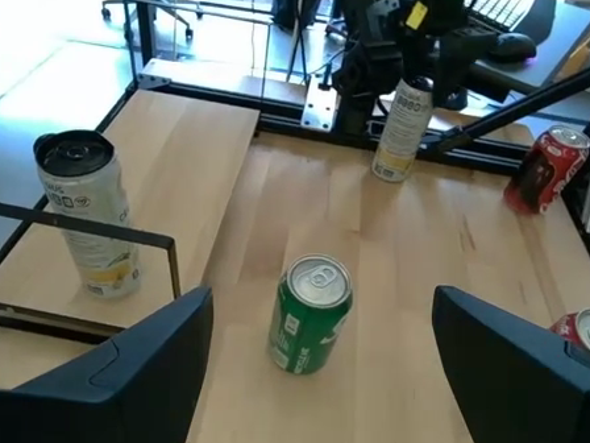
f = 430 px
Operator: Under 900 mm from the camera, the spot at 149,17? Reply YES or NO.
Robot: NO
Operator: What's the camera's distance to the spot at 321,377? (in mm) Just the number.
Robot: 426
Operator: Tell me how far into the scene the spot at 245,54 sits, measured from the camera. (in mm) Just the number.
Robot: 2868
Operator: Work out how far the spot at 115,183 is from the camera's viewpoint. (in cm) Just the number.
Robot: 31.5
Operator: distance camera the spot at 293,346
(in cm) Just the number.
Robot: 37.9
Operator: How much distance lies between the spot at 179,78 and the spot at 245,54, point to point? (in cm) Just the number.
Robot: 226.8
